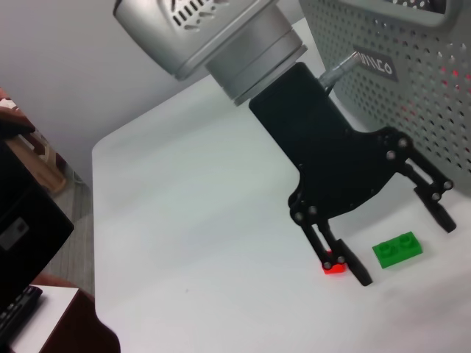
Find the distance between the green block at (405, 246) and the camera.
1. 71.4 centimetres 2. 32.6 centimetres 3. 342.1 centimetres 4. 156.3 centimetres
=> 2.
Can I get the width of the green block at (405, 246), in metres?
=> 0.018 metres
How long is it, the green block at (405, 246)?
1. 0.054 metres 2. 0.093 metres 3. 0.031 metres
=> 3.
